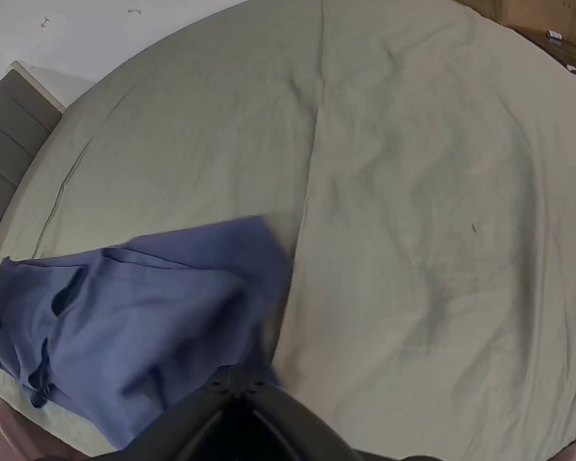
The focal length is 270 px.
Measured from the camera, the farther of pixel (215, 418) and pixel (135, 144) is pixel (135, 144).
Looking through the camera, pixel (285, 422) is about 6.3 cm away.
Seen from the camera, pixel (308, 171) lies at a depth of 23.7 cm.
